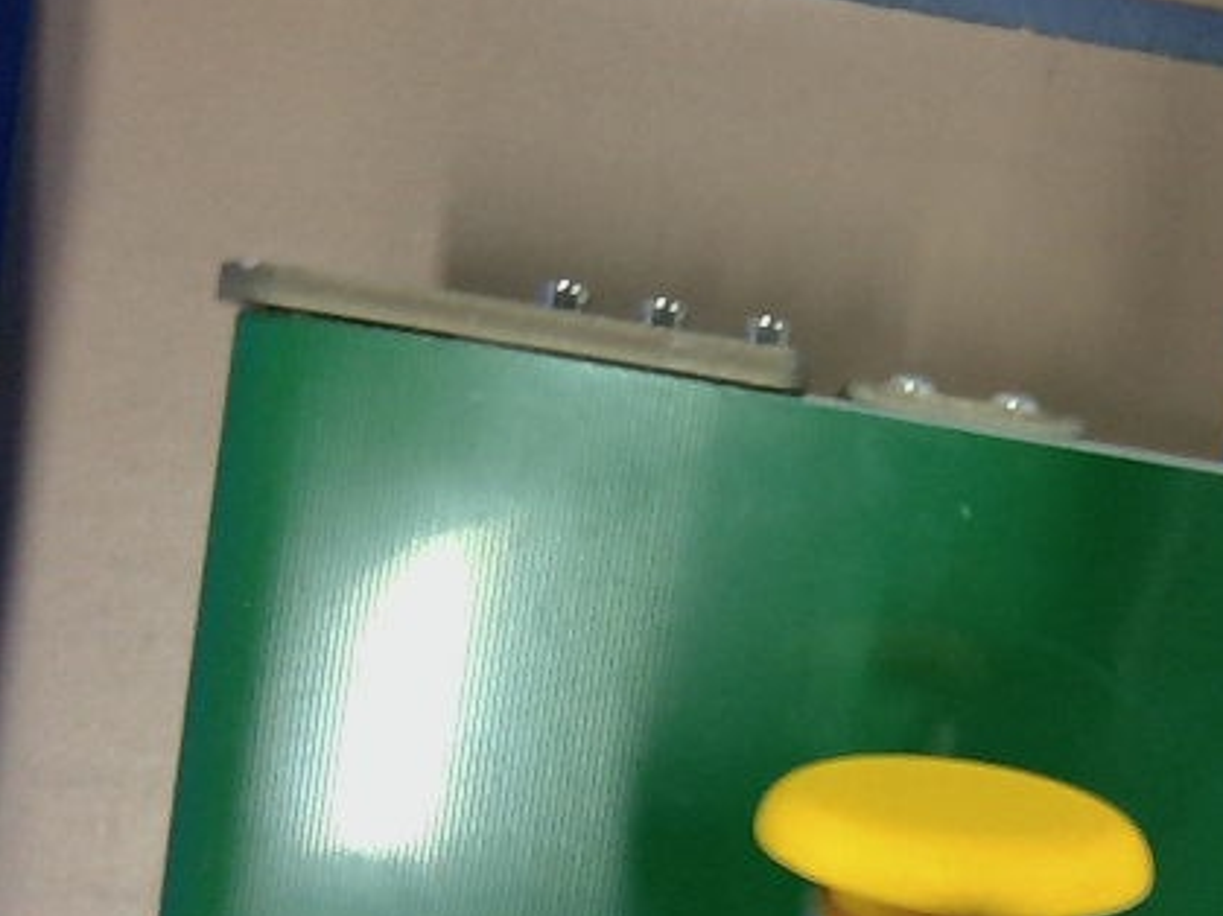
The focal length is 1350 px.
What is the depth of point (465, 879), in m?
0.19
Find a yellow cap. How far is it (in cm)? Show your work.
Position in the image: (944, 859)
Edges: (758, 831), (1148, 886)
Size in the image = √((1148 - 758)² + (886 - 831)²) = 394 px
Real size ≈ 4.2 cm
Depth = focal length · real size / size in the image = 1350 · 4.2 / 394 = 14.4 cm
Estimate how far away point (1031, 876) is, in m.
0.14
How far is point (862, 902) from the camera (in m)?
0.14
